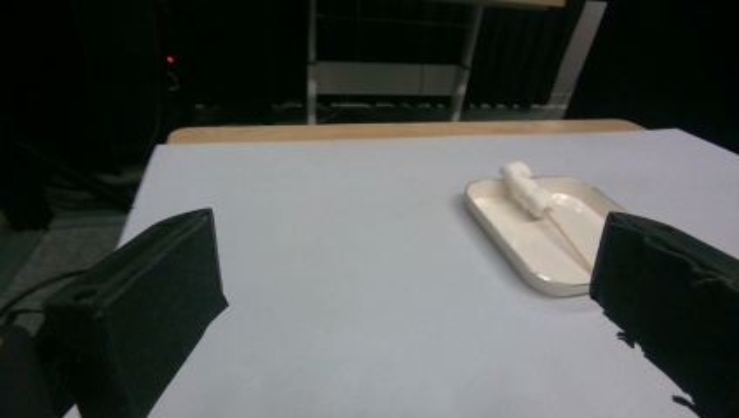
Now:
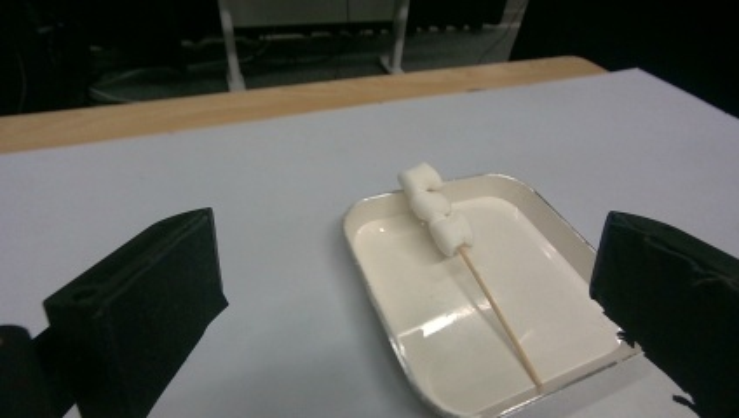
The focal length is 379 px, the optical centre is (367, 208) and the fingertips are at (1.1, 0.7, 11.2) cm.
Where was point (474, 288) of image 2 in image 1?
[556, 236]
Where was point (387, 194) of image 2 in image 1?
[491, 181]
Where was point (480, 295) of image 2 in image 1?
[561, 241]
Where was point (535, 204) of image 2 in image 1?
[597, 197]
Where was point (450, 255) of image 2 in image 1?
[539, 215]
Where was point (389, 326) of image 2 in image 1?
[512, 250]
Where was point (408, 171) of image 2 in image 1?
[508, 165]
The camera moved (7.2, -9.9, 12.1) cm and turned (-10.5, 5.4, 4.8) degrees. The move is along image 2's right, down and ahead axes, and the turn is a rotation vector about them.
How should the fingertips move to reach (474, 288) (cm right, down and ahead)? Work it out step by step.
Match in image 1: (556, 236)
Lens distortion: small
With the camera's turn undone = (556, 236) rotated by (10.5, -5.4, -4.8) degrees = (513, 153)
Shift in y = 153 - 288 = -135 px
Pixels from centre = 153 - 208 = -55 px
Depth = (focal length * move down - pixels from centre * move ahead) / shift = (379 * (-9.9) - (-55) * 12.1) / (-135) = (-3752.1 - (-665.5)) / (-135) = -3086.6 / (-135) = 22.9 cm
Right of the camera = (x - centre x) * depth / focal length = (474 - 367) * 22.9 / 379 = 6.5 cm
Down from the camera = (y - centre y) * depth / focal length = (288 - 208) * 22.9 / 379 = 4.8 cm
From the fingertips = (right, down, depth) - fingertips = (6.5, 4.8, 22.9) - (1.1, 0.7, 11.2) = (5.4, 4.1, 11.7) cm
Between the fingers? no
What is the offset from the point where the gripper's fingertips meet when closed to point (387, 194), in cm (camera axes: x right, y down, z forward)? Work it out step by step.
Match in image 1: (491, 181)
Lens distortion: small
With the camera's turn undone = (491, 181) rotated by (10.5, -5.4, -4.8) degrees = (450, 102)
Shift in y = 102 - 194 = -92 px
Pixels from centre = 102 - 208 = -106 px
Depth = (focal length * move down - pixels from centre * move ahead) / shift = (379 * (-9.9) - (-106) * 12.1) / (-92) = (-3752.1 - (-1282.6)) / (-92) = -2469.5 / (-92) = 26.8 cm
Right of the camera = (x - centre x) * depth / focal length = (387 - 367) * 26.8 / 379 = 1.4 cm
Down from the camera = (y - centre y) * depth / focal length = (194 - 208) * 26.8 / 379 = -1.0 cm
From the fingertips = (right, down, depth) - fingertips = (1.4, -1.0, 26.8) - (1.1, 0.7, 11.2) = (0.3, -1.7, 15.6) cm
Between the fingers? no
